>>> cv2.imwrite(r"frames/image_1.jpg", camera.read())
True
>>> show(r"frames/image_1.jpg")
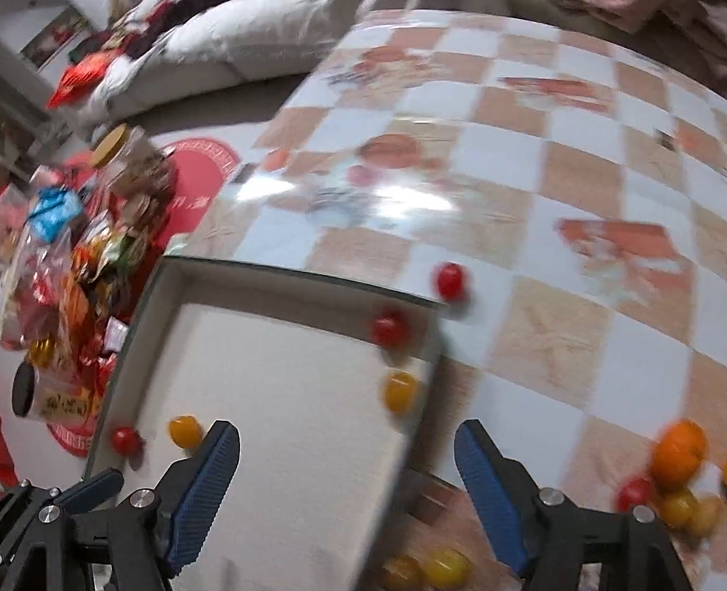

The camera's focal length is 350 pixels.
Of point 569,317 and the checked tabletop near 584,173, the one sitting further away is the checked tabletop near 584,173.
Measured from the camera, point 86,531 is 5.1 cm away.
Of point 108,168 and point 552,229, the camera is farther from point 108,168.
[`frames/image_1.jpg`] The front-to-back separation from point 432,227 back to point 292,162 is 6.3 cm.
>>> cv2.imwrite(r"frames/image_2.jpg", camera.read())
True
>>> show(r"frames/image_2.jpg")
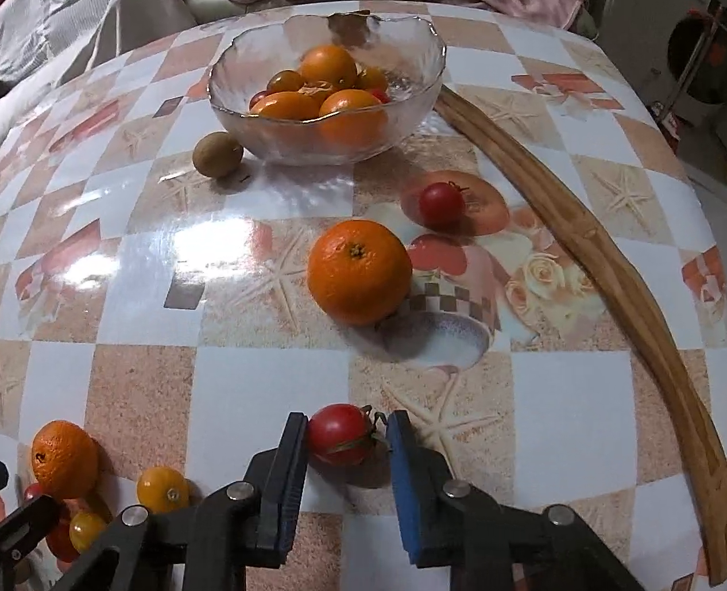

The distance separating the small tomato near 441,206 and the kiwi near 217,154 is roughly 11.4 cm.
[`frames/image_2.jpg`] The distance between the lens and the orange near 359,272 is 11.7 cm.
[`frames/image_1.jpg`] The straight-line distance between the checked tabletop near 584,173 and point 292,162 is 23.6 cm.
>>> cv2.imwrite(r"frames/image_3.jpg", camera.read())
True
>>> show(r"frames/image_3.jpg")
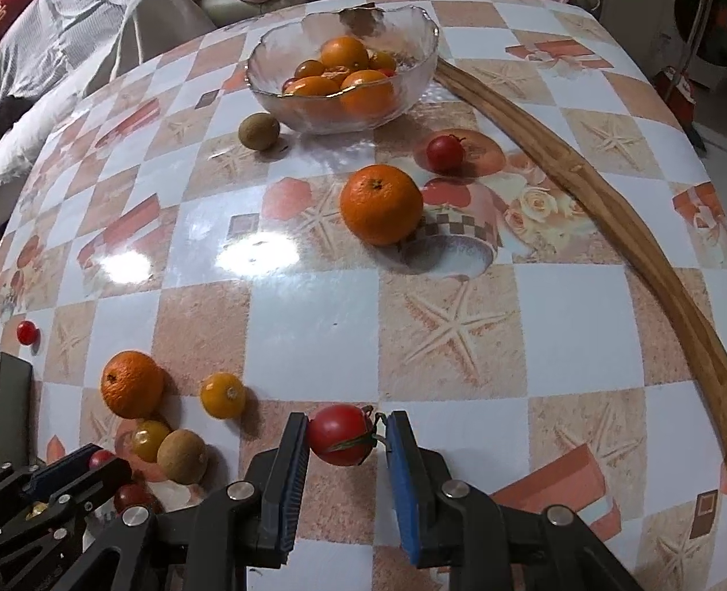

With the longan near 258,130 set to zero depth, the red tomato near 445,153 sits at -2.6 cm.
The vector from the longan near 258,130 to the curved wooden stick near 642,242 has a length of 23.0 cm.
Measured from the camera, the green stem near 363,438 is 10.8 cm away.
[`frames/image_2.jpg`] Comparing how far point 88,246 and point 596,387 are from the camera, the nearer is point 596,387.
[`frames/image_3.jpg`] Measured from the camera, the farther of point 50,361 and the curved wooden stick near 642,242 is point 50,361.
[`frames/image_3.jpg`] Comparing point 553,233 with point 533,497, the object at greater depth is point 553,233.
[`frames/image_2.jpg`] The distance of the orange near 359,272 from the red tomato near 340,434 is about 5.4 cm.
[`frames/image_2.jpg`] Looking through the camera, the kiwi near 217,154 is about 16.2 cm away.
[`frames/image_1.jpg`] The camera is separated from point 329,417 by 18.8 cm.
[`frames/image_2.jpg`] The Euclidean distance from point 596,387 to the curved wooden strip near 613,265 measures 5.8 cm.
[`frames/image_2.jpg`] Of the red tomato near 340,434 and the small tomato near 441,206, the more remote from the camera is the small tomato.
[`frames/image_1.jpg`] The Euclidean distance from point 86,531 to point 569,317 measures 23.0 cm.
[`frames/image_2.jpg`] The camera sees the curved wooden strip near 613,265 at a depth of 13.6 cm.
